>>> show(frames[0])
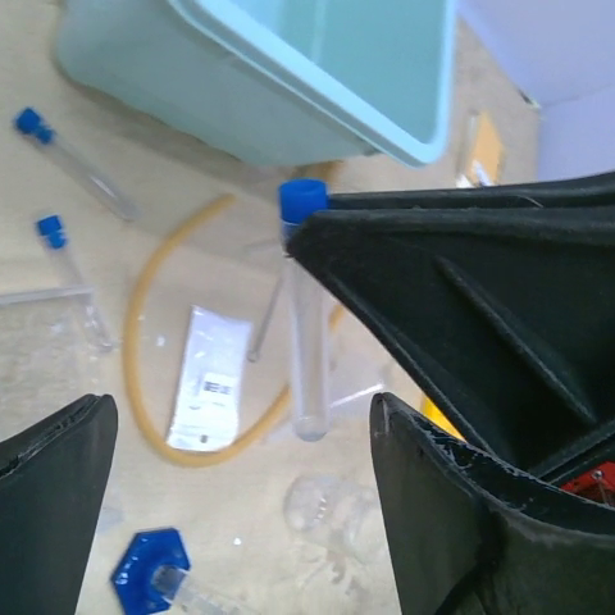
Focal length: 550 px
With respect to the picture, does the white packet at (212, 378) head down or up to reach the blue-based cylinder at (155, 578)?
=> Down.
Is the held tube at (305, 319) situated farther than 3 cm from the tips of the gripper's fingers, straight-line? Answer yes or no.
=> Yes.
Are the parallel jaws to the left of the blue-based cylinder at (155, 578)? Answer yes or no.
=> No.
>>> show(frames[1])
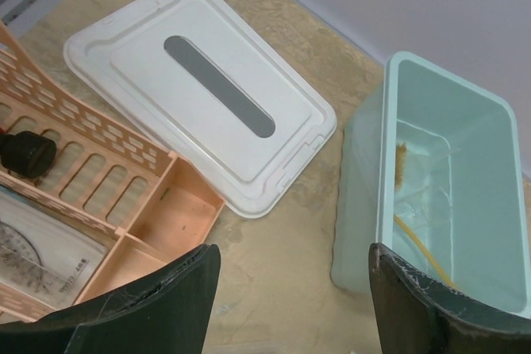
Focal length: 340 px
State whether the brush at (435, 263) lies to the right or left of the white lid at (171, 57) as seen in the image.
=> Right.
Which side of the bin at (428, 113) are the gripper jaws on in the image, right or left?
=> Left.
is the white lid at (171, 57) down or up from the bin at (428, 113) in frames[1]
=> Up.
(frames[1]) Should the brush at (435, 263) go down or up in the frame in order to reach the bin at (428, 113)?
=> Up.
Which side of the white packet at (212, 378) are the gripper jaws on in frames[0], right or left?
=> Right.
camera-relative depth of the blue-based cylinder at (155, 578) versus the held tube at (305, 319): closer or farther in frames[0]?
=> Farther.
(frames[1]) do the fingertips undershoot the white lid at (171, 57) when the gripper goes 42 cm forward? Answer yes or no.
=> No.
